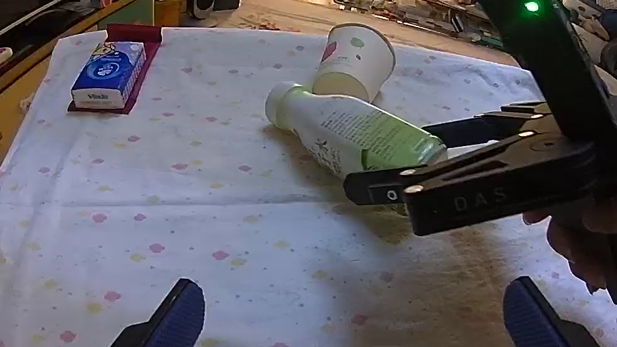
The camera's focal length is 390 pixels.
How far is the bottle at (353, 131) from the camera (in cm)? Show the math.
True size ≈ 5.4 cm
Opposite edges: (333, 172), (368, 102)
Size in the image = √((368 - 333)² + (172 - 102)²) = 78 px
Depth = focal length · true size / size in the image = 390 · 5.4 / 78 = 27.0 cm
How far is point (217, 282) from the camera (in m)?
0.213
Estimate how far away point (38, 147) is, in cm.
24.9
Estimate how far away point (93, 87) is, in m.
0.282
